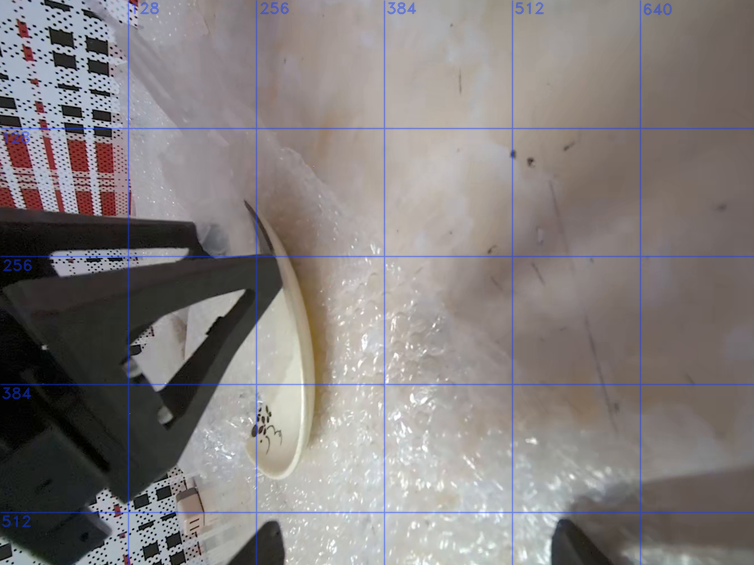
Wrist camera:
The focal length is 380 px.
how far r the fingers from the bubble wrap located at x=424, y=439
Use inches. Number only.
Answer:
1.8
